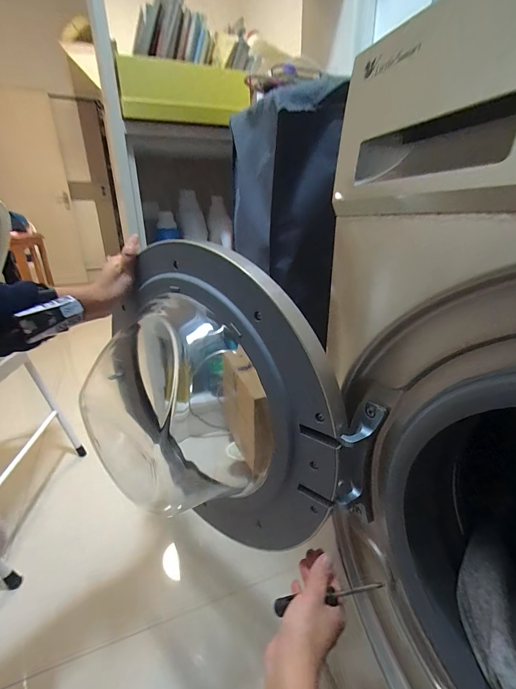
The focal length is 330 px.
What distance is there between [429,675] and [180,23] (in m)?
1.124

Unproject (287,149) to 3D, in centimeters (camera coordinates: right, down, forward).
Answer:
(5.0, -34.1, 59.9)

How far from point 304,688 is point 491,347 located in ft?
1.041

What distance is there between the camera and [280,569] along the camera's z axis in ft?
2.058

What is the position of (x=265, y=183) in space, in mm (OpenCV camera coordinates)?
(12, -315, 667)

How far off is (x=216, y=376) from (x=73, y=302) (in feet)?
2.335

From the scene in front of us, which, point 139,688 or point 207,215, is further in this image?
point 207,215

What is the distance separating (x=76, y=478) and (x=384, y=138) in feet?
3.594

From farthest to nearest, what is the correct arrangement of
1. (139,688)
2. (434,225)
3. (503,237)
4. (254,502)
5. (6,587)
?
(6,587), (139,688), (254,502), (434,225), (503,237)

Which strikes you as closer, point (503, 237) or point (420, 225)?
point (503, 237)

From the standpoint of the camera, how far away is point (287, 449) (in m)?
0.388

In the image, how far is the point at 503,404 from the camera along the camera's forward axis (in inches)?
8.83

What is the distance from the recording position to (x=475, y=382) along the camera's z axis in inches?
9.41

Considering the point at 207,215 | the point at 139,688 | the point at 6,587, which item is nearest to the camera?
the point at 139,688

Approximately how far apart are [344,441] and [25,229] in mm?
2532

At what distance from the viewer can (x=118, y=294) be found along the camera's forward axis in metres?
0.455

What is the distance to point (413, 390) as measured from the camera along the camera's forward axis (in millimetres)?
296

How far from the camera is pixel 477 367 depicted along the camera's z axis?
0.810 feet

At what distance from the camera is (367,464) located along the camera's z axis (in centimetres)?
36.7

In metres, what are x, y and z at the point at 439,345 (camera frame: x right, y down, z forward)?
(0.142, 0.002, 0.263)

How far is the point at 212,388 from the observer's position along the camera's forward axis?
3.530 ft

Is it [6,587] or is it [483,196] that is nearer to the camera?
[483,196]

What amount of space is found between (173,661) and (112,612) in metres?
0.147
